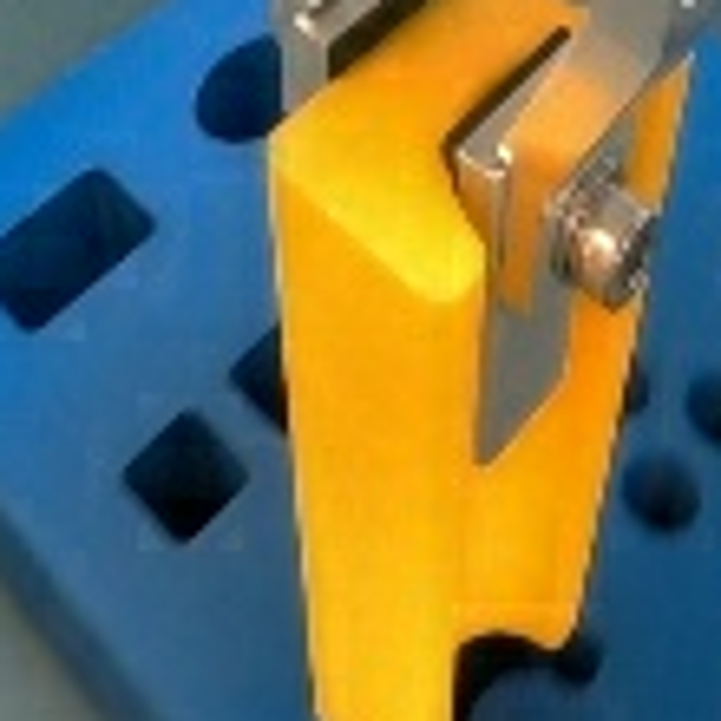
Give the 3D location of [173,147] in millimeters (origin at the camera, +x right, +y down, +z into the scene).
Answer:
(-52, -44, 296)

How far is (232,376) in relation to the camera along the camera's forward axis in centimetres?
25.4

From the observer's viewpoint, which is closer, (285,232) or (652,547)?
(285,232)

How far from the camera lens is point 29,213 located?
28.1cm

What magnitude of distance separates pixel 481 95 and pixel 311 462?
44 millimetres

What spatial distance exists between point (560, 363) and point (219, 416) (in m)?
0.12

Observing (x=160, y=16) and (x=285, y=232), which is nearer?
(x=285, y=232)

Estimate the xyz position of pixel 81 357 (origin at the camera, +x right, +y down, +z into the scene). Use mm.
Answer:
(-68, 0, 255)

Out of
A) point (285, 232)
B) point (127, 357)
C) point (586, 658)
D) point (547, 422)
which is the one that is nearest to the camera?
point (285, 232)

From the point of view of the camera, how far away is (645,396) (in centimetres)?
25.5

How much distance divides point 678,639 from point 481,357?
11.5 centimetres

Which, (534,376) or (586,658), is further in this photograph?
(586,658)

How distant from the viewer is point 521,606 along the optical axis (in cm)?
19.3

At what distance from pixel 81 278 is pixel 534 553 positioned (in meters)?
0.17

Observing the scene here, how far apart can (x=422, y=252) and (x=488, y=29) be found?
3.0 centimetres

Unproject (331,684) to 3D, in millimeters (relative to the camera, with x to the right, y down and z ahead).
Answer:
(-5, 43, 175)

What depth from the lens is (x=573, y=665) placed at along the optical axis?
0.736 feet

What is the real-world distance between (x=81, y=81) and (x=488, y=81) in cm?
21.0

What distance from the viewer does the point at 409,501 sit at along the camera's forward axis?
13.1 centimetres

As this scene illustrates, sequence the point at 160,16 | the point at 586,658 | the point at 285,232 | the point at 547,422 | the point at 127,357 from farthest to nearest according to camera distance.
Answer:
the point at 160,16, the point at 127,357, the point at 586,658, the point at 547,422, the point at 285,232

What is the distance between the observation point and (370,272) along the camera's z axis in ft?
0.38

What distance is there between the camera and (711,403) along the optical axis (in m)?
0.26

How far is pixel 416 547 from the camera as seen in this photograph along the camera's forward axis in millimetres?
136
